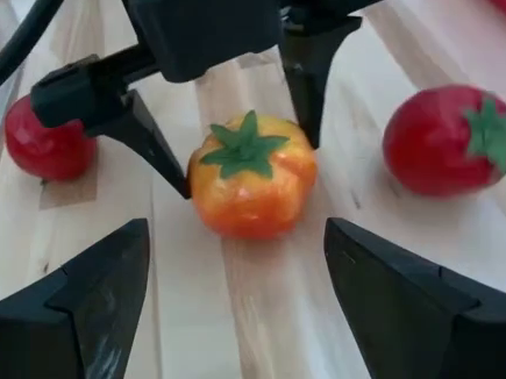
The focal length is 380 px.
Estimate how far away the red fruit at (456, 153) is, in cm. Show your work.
Real size ≈ 6.3 cm
Opposite edges: (443, 86), (465, 192)
Size in pixels = sqrt((465 - 443)^2 + (192 - 86)^2) = 108 px
Depth = focal length * real size / size in pixels = 380 * 6.3 / 108 = 22.2 cm
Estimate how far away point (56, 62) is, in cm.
41.1
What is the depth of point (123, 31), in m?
0.425
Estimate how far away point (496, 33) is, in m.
0.328
